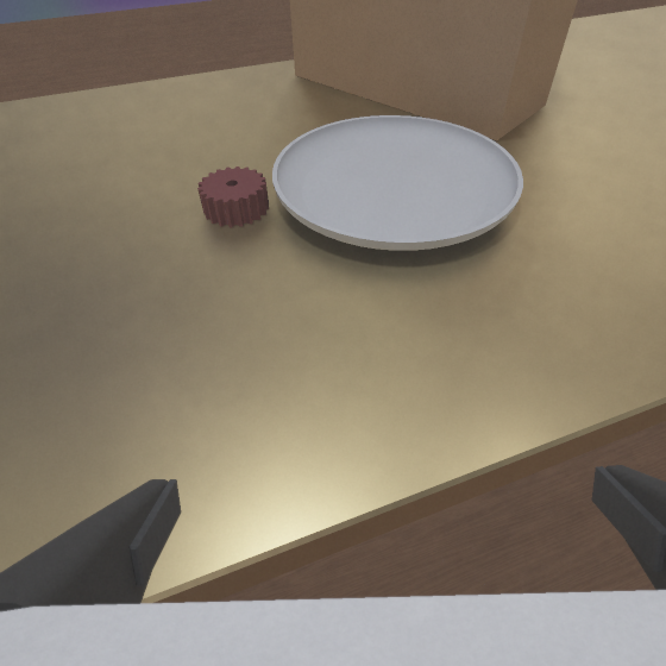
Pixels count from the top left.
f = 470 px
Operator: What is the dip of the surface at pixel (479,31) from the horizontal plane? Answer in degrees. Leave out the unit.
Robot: 90
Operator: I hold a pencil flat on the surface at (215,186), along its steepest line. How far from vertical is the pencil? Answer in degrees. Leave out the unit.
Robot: 90
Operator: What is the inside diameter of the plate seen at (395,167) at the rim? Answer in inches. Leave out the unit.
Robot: 7
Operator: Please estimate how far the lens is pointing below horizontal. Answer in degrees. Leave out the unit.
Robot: 47
